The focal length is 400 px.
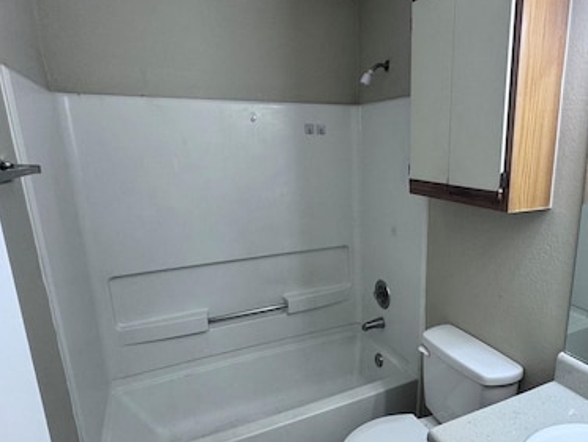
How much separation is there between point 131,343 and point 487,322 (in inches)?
71.8

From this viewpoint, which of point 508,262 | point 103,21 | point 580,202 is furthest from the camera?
point 103,21

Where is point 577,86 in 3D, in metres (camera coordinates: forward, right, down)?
(1.06, 0.83, -0.40)

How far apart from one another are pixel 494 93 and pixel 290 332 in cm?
191

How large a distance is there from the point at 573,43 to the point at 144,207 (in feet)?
6.54

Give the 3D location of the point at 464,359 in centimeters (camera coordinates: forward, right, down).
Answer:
(140, 65, 52)

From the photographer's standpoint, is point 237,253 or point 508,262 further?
point 237,253

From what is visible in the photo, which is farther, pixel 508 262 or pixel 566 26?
pixel 508 262

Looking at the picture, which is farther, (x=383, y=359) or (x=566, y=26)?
(x=383, y=359)

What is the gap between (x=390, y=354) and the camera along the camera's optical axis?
88.5 inches

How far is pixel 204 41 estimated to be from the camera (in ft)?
7.29

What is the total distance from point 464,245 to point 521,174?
1.71 feet

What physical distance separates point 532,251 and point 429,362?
65cm

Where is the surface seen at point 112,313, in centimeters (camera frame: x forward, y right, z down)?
(230, -89, 48)

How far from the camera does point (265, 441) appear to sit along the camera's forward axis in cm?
180

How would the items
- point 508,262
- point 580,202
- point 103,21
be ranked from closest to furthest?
point 580,202, point 508,262, point 103,21

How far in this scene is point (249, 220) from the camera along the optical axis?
241 centimetres

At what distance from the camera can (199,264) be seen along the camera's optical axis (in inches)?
93.6

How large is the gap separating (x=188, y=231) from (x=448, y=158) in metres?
1.49

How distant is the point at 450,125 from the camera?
1.32 metres

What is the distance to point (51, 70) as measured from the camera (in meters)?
2.09

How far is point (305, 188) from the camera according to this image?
2.46 meters

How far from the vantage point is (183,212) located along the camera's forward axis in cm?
231
